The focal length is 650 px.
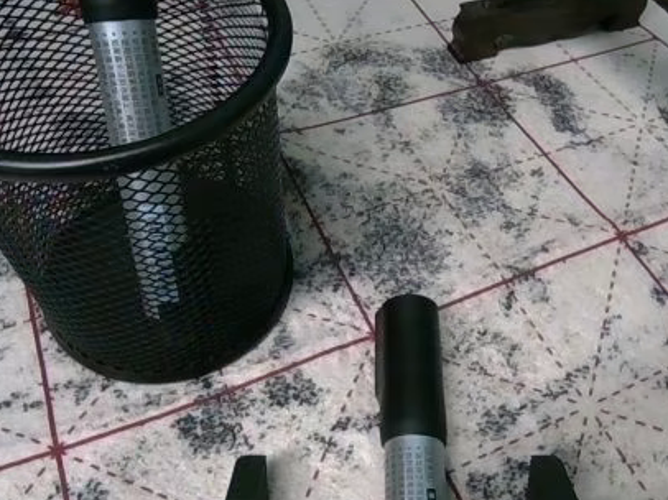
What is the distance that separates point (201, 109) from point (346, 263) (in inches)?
2.77

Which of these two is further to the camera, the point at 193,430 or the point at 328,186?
the point at 328,186

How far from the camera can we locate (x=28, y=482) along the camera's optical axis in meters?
0.180

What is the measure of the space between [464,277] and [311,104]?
10.4 centimetres

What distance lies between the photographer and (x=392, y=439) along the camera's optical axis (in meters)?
0.175

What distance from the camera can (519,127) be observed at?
26.9 centimetres

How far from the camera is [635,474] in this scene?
0.180m

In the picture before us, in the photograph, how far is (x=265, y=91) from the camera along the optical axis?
5.48 inches

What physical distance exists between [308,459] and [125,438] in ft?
0.175

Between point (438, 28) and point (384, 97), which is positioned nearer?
point (384, 97)

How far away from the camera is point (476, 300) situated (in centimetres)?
21.7

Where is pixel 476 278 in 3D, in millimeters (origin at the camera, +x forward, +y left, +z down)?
(222, -49, 10)

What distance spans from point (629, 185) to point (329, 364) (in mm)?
140

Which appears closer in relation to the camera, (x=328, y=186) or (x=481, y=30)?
(x=328, y=186)

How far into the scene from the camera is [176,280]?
0.166 metres

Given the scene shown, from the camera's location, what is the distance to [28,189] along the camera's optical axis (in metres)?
0.134

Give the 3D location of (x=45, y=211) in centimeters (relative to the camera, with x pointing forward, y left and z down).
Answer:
(14.1, 6.1, -0.8)

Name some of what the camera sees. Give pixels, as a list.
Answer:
- water-based marker (413, 444)
